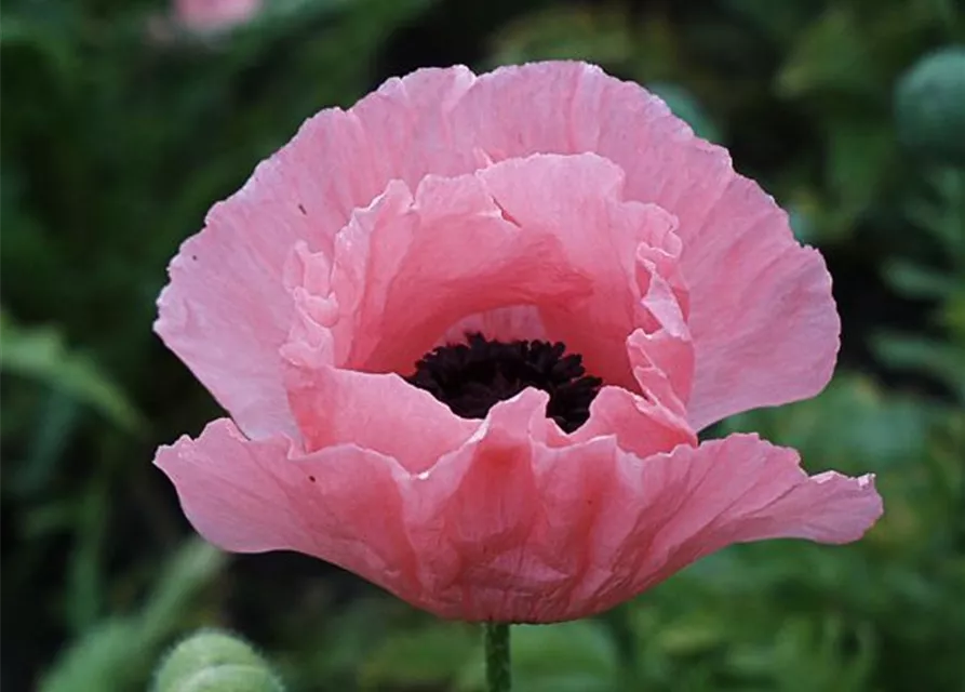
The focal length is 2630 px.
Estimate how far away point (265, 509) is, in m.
0.380
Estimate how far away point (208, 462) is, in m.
0.374
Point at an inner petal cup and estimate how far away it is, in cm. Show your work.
Location: (490, 265)
Opposite edges: (302, 297), (671, 236)
Span in the image = √((671 - 302)² + (297 - 236)²) = 374 px
True span ≈ 5.7 cm
Distance from the camera = focal length × true span / span in the image = 2630 × 5.7 / 374 = 40.1 cm
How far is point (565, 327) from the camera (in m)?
0.419
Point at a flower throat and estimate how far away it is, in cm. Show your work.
Location: (507, 378)
Opposite edges: (416, 368), (600, 385)
Span in the image = √((600 - 416)² + (385 - 368)²) = 185 px
True span ≈ 2.9 cm
Distance from the camera = focal length × true span / span in the image = 2630 × 2.9 / 185 = 41.2 cm
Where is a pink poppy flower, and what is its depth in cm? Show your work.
Location: (501, 349)
Opposite edges: (161, 328), (831, 366)
Span in the image = √((831 - 161)² + (366 - 328)²) = 671 px
True span ≈ 10.0 cm
Distance from the camera = focal length × true span / span in the image = 2630 × 10.0 / 671 = 39.2 cm
